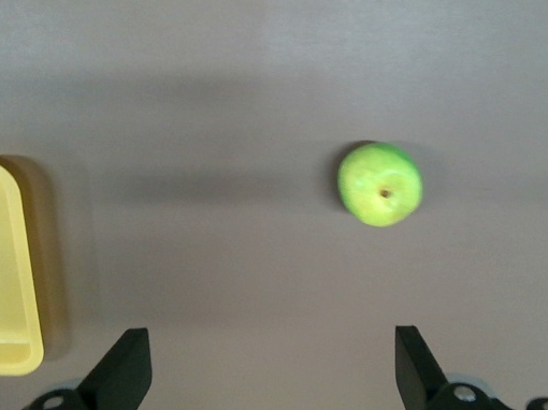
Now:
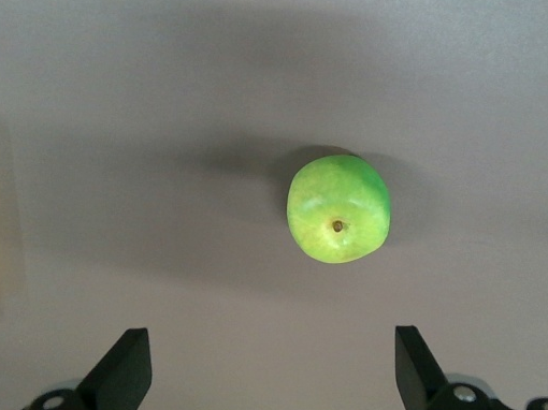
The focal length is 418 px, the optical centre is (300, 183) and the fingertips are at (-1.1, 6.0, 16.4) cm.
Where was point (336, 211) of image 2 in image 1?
[385, 181]
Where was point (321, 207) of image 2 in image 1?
[373, 180]
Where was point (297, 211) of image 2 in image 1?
[353, 186]
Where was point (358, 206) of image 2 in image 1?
[400, 175]
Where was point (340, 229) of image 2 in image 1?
[387, 196]
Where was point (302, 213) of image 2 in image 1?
[358, 186]
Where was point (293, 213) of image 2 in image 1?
[351, 188]
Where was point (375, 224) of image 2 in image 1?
[414, 187]
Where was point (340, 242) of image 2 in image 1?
[389, 205]
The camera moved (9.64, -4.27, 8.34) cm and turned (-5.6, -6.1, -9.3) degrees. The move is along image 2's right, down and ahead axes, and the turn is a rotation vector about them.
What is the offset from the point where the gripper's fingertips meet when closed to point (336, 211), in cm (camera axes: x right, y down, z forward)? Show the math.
Same point in image 1: (385, 181)
Lens distortion: small
Without the rotation = (385, 181) rotated by (5.6, 6.1, 9.3) degrees = (435, 157)
Parallax in x = 435 - 336 = 99 px
Pixels from centre = 435 - 300 = 135 px
Depth = (focal length * move right - pixels from centre * move ahead) / parallax = (418 * 9.64 - 135 * 8.34) / 99 = (4029.52 - 1125.9) / 99 = 2903.62 / 99 = 29.3 cm
Right of the camera = (x - centre x) * depth / focal length = (336 - 300) * 29.3 / 418 = 2.5 cm
Down from the camera = (y - centre y) * depth / focal length = (211 - 183) * 29.3 / 418 = 2.0 cm
From the fingertips = (right, down, depth) - fingertips = (2.5, 2.0, 29.3) - (-1.1, 6.0, 16.4) = (3.6, -4.0, 12.9) cm
Would closing now pinch that exact spot? no
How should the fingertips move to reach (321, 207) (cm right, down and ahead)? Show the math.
Same point in image 1: (373, 180)
Lens distortion: small
Without the rotation = (373, 180) rotated by (5.6, 6.1, 9.3) degrees = (423, 154)
Parallax in x = 423 - 321 = 102 px
Pixels from centre = 423 - 300 = 123 px
Depth = (focal length * move right - pixels from centre * move ahead) / parallax = (418 * 9.64 - 123 * 8.34) / 102 = (4029.52 - 1025.82) / 102 = 3003.7 / 102 = 29.4 cm
Right of the camera = (x - centre x) * depth / focal length = (321 - 300) * 29.4 / 418 = 1.5 cm
Down from the camera = (y - centre y) * depth / focal length = (207 - 183) * 29.4 / 418 = 1.7 cm
From the fingertips = (right, down, depth) - fingertips = (1.5, 1.7, 29.4) - (-1.1, 6.0, 16.4) = (2.6, -4.3, 13.0) cm
Would closing now pinch that exact spot? no
